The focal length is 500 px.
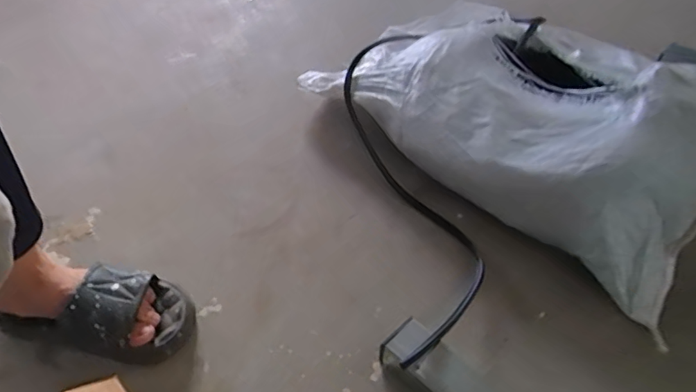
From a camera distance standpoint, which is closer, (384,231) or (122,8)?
(384,231)

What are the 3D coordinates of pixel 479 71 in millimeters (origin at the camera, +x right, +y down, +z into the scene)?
(185, -175, 696)

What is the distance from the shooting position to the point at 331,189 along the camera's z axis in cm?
73.3

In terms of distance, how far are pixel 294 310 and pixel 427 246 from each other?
19.3 cm

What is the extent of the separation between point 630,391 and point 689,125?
325 millimetres

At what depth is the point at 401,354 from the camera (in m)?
0.53

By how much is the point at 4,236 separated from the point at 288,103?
0.52 metres

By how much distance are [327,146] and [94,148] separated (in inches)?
14.93

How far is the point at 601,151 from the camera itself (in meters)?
0.59

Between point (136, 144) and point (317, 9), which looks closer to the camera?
point (136, 144)

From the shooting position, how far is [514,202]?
2.022 feet

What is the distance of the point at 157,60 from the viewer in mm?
986

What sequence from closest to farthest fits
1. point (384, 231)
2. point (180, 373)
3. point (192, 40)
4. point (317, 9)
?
point (180, 373)
point (384, 231)
point (192, 40)
point (317, 9)

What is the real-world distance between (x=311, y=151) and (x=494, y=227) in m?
0.30

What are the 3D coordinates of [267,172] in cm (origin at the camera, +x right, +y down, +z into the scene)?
(-12.5, -3.6, 76.8)

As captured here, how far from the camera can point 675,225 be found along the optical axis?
1.947ft

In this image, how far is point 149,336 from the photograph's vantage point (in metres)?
0.56

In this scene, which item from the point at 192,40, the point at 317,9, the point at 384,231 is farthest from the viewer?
the point at 317,9

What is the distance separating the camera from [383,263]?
2.137ft

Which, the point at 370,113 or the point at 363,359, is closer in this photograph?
the point at 363,359

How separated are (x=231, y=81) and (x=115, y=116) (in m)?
0.21

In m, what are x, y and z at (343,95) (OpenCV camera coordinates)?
(-0.008, -0.158, 0.783)

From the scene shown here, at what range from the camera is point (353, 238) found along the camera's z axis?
26.86 inches
